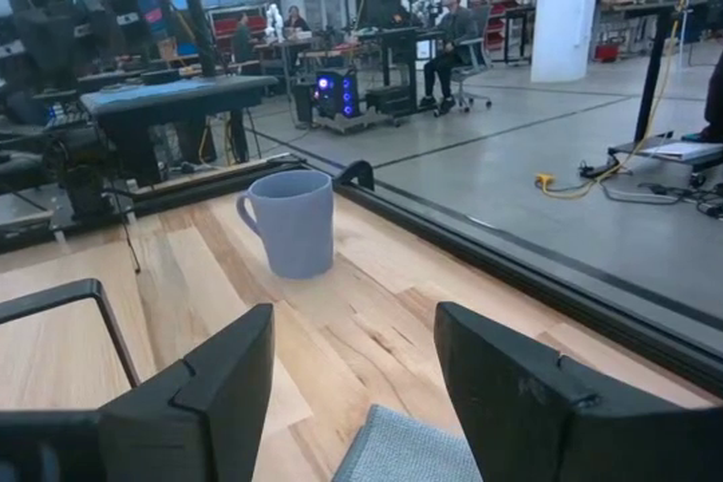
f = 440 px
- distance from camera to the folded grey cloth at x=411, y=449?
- Estimated at 251 millimetres.
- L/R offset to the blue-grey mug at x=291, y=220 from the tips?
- It comes to 33 millimetres to the left.
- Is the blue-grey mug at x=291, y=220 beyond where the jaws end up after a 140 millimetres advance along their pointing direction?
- Yes.
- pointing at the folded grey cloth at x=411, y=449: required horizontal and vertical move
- Shift it 47 millimetres to the right and 145 millimetres down.
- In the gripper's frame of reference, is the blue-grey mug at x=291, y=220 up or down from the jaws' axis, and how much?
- The TCP, moving up or down in the gripper frame to center on the blue-grey mug at x=291, y=220, needs to go 78 millimetres down.
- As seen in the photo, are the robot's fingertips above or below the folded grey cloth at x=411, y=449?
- In the photo, the robot's fingertips are above the folded grey cloth at x=411, y=449.
